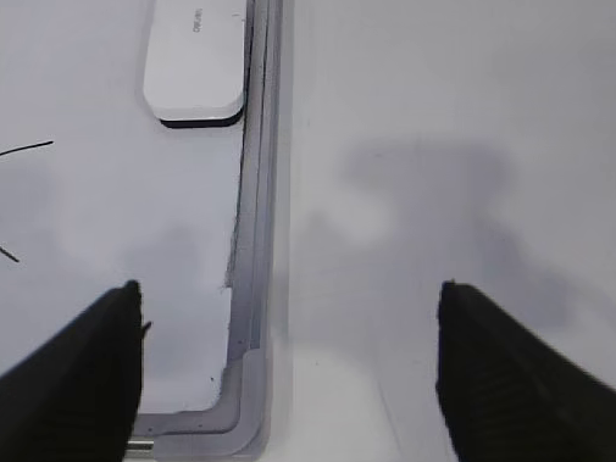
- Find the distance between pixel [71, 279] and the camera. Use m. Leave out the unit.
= 0.320
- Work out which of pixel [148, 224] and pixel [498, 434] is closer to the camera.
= pixel [498, 434]
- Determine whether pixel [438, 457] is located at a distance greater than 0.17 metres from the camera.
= yep
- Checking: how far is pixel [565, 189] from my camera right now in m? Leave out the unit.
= 0.358
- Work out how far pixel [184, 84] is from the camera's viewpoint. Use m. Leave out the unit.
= 0.365
